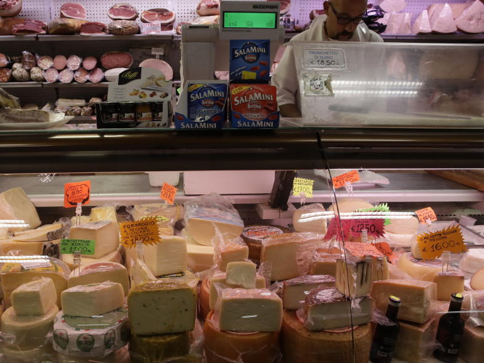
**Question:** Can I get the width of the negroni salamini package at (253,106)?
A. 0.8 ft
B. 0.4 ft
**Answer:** B

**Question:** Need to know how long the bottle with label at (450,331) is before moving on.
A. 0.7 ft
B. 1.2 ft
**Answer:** A

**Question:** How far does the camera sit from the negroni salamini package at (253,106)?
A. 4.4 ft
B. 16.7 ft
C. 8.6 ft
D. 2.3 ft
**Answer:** A

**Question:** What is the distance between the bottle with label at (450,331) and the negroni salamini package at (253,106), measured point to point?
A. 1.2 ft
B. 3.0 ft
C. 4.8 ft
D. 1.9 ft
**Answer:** B

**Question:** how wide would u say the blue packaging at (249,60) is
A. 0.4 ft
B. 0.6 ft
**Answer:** A

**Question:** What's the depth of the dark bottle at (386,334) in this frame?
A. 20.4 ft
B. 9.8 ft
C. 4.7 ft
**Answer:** C

